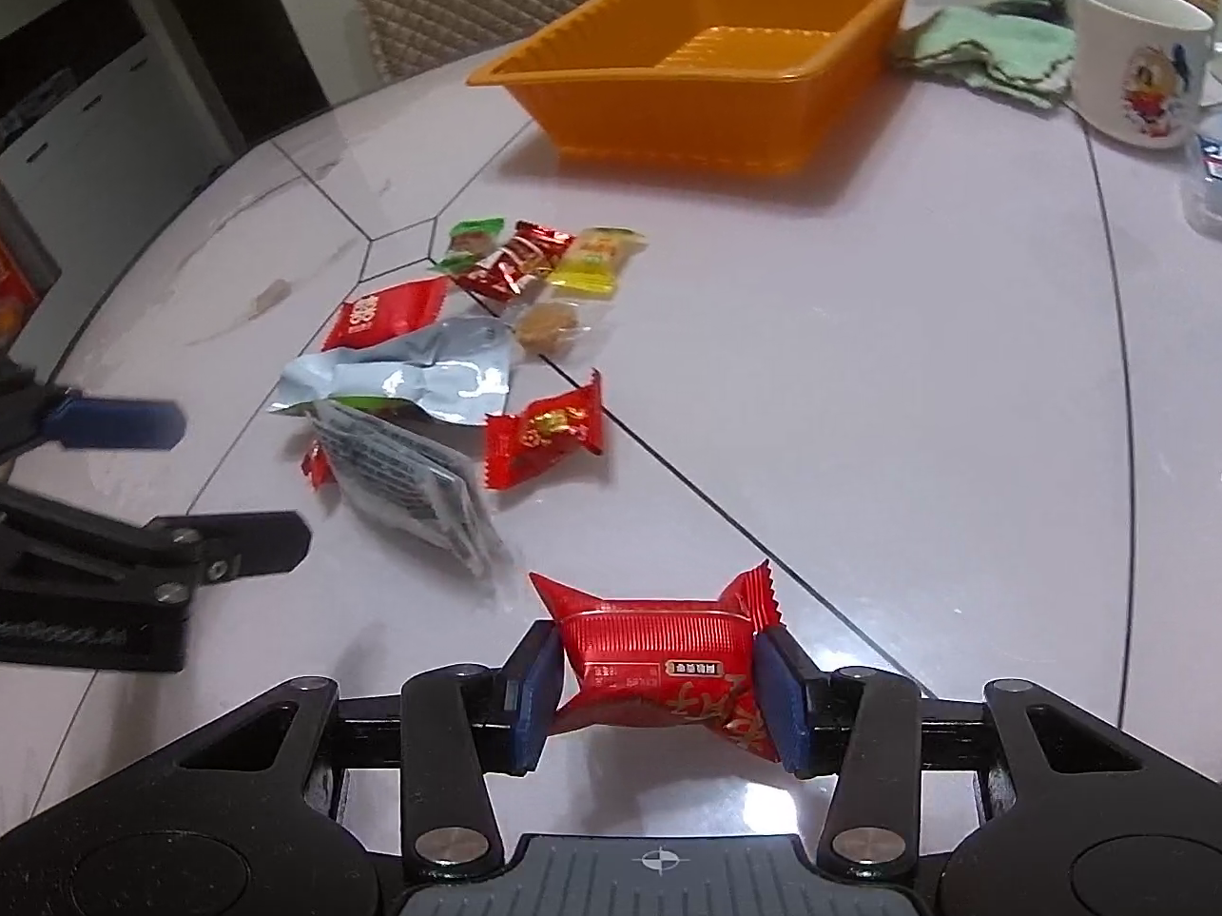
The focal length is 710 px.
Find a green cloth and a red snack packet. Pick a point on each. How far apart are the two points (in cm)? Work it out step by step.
Green cloth: at (1022, 58), depth ≈ 34.6 cm
Red snack packet: at (552, 427), depth ≈ 24.1 cm
Gap in the image plane ≈ 35.6 cm
Depth gap = 34.6 - 24.1 = 10.5 cm
Distance = √(gap in the image plane² + depth gap²) = √(35.6² + 10.5²) = 37.1 cm
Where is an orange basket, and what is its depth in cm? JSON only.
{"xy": [706, 80], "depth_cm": 29.1}
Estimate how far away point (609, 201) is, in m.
0.36
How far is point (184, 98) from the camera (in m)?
2.29
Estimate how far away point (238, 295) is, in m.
0.41
